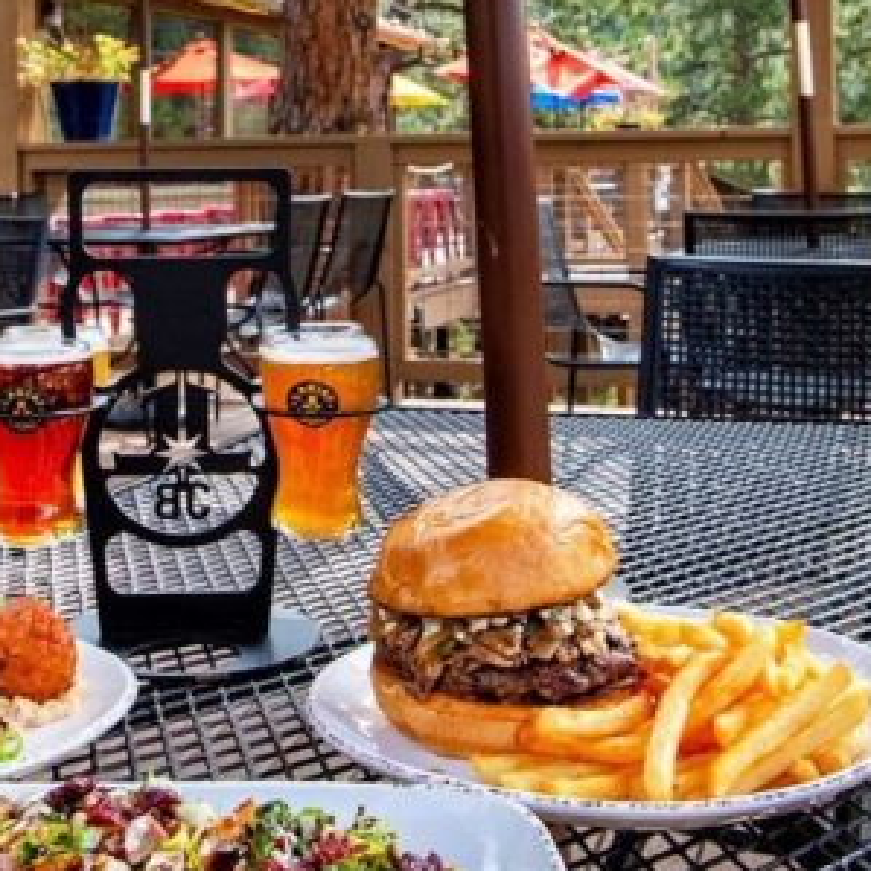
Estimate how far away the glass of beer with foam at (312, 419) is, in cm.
112.8
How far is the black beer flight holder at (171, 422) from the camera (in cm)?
108.6
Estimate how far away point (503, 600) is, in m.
0.828
